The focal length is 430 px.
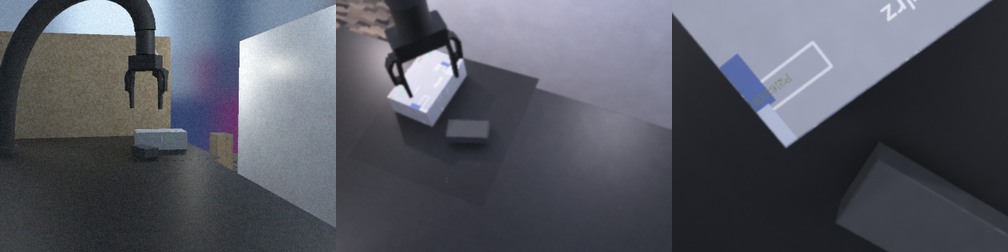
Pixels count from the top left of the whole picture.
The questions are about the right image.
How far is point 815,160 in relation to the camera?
0.835 ft

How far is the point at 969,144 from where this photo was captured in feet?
0.788

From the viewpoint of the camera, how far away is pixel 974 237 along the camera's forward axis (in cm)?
22.9

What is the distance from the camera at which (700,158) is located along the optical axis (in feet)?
0.862

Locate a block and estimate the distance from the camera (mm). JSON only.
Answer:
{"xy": [927, 222], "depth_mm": 229}

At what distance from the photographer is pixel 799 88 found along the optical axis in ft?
0.595

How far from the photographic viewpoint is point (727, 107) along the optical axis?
250 millimetres
